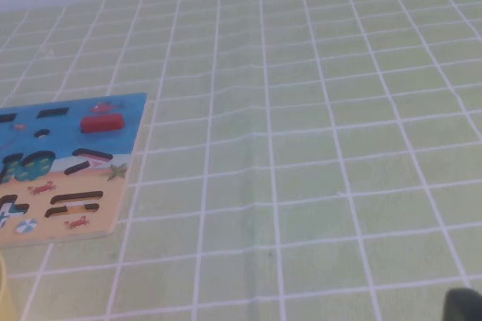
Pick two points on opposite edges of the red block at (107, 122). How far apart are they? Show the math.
Actual span ≈ 3.4 cm
Endpoints: (80, 125), (123, 121)
Span in the image = sqrt((123 - 80)^2 + (125 - 121)^2) = 43 px
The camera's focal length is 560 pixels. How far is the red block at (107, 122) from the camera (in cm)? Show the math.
Depth = focal length * actual span / span in the image = 560 * 3.4 / 43 = 44.3 cm
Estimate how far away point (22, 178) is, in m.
0.407
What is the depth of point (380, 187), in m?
0.353
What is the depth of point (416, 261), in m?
0.302
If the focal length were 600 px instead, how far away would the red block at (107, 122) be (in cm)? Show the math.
Depth = focal length * actual span / span in the image = 600 * 3.4 / 43 = 47.4 cm
